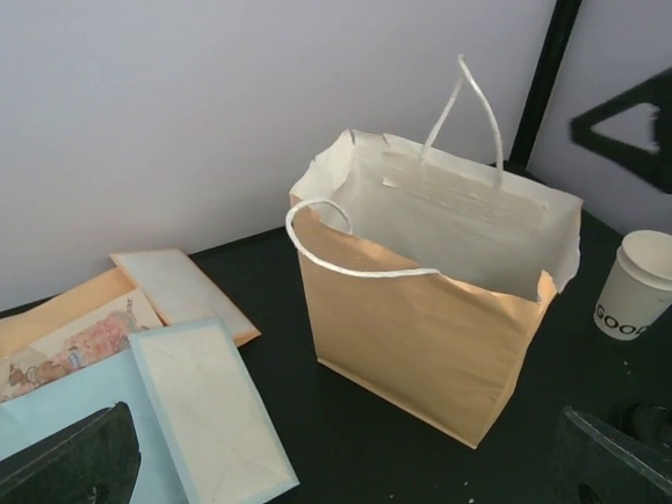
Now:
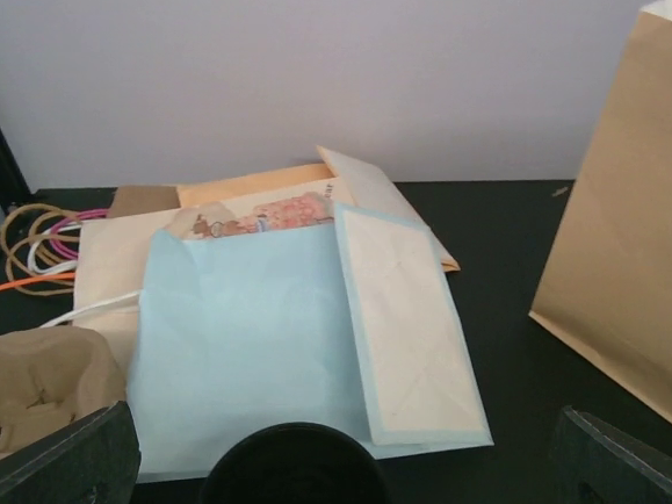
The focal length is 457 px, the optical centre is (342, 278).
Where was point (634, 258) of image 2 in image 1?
[353, 330]
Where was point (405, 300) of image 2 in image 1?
[208, 398]
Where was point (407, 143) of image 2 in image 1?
[198, 221]
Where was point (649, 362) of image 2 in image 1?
[391, 386]
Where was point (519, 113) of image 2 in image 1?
[285, 173]
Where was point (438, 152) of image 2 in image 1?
[228, 220]
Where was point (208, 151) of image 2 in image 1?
[5, 280]
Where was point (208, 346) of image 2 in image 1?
hidden
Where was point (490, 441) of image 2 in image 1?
[296, 482]
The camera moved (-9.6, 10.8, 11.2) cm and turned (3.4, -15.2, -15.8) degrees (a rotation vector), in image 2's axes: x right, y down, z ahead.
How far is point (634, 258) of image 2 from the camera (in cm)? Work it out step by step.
In image 1: (353, 330)
Lens distortion: small
Without the rotation = (353, 330) rotated by (-3.4, 15.2, 15.8) degrees = (458, 378)
Parallax in x = 458 - 634 = -176 px
Pixels from centre = 458 - 342 = 116 px
Depth = (focal length · move right - pixels from centre · move ahead) / parallax = (457 · (-9.6) - 116 · 11.2) / (-176) = (-4387.2 - 1299.2) / (-176) = -5686.4 / (-176) = 32.3 cm
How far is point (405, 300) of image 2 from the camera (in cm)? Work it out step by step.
In image 1: (208, 398)
Lens distortion: small
Without the rotation = (208, 398) rotated by (-3.4, 15.2, 15.8) degrees = (301, 397)
Parallax in x = 301 - 405 = -104 px
Pixels from centre = 301 - 342 = -41 px
Depth = (focal length · move right - pixels from centre · move ahead) / parallax = (457 · (-9.6) - (-41) · 11.2) / (-104) = (-4387.2 - (-459.2)) / (-104) = -3928 / (-104) = 37.8 cm
